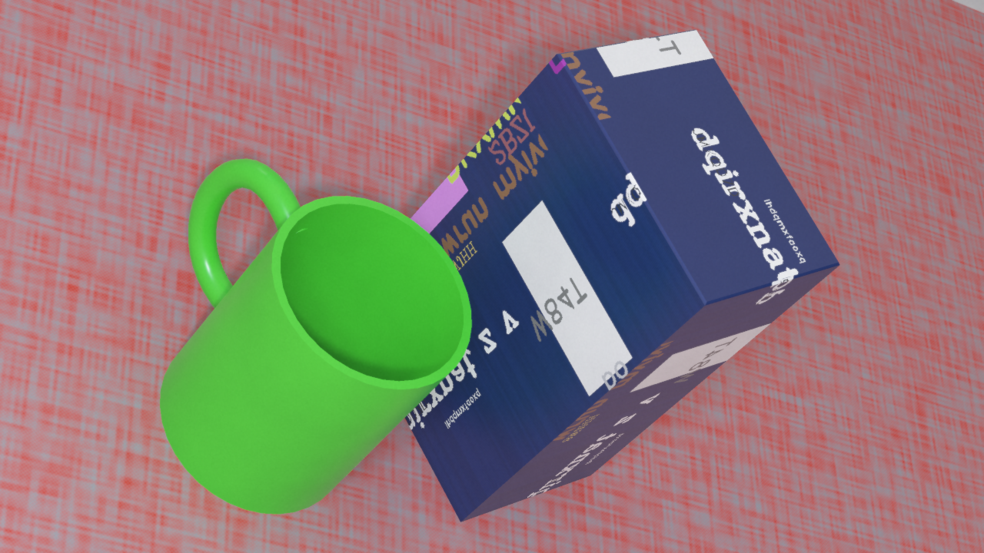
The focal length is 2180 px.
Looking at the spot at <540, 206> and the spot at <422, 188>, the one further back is the spot at <422, 188>.
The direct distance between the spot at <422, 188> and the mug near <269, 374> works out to 19.1 cm.
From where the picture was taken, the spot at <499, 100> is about 91.7 cm away.
